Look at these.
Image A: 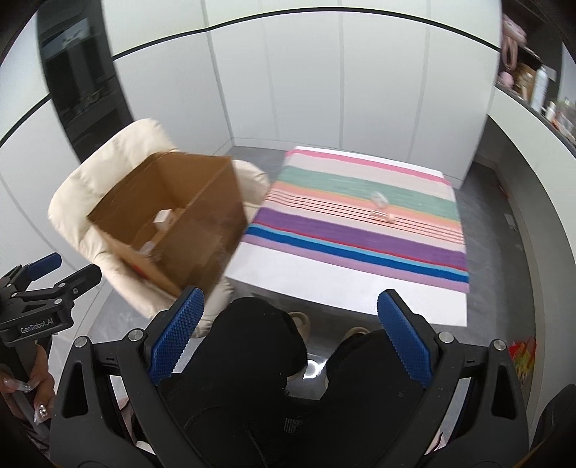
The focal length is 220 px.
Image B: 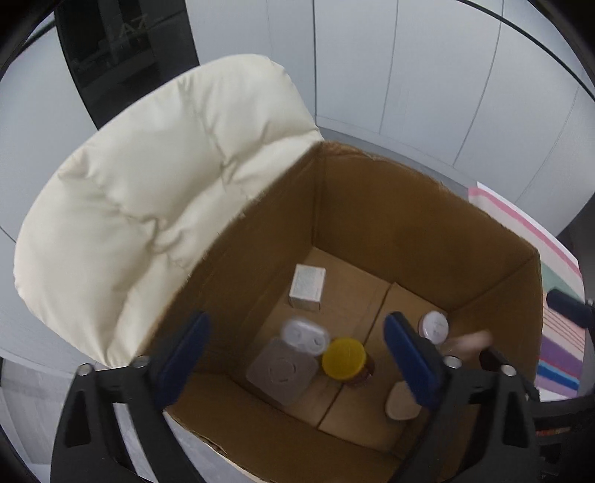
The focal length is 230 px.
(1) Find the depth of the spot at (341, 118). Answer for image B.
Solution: 1.186 meters.
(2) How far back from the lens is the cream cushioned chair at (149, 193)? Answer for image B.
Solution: 0.229 meters.
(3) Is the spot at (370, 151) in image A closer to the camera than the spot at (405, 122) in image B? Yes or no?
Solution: No.
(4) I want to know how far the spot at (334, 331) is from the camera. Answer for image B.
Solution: 0.324 meters.
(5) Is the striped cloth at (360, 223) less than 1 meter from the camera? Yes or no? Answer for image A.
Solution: Yes.
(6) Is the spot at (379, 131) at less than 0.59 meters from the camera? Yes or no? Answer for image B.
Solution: No.
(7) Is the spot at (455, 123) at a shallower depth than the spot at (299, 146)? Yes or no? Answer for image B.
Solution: No.
